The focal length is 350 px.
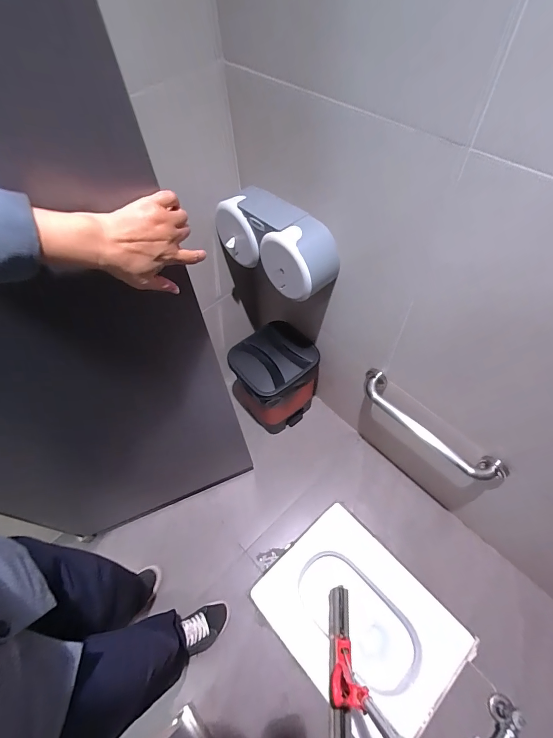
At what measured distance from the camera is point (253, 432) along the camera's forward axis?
55.74 inches

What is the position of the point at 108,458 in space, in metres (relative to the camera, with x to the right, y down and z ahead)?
(-0.468, 0.251, 0.971)

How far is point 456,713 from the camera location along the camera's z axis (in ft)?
3.04

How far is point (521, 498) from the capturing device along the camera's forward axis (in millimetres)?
951

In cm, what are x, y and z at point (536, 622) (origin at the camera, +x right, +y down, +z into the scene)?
(76.3, 74.6, 101.6)

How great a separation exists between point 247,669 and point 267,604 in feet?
0.55

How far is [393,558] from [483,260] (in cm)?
92.9

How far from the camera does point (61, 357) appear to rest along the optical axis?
29.81 inches

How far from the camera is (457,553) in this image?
3.641 feet

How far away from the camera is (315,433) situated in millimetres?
1393

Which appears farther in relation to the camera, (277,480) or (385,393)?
(277,480)

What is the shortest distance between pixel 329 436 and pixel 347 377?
0.922 feet

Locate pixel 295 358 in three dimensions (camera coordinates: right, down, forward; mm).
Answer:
(62, -31, 1142)

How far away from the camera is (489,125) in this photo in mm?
500

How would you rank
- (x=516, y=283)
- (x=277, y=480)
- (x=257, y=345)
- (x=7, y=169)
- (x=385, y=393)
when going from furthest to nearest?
(x=277, y=480), (x=257, y=345), (x=385, y=393), (x=516, y=283), (x=7, y=169)

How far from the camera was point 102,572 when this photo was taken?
722mm

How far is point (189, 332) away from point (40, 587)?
0.50 metres

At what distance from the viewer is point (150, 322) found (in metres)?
0.73

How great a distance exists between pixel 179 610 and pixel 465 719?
833 millimetres

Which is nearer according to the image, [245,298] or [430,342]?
[430,342]

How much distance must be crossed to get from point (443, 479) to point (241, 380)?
0.72 m

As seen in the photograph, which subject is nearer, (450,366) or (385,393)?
(450,366)

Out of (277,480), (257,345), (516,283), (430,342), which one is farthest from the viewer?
(277,480)
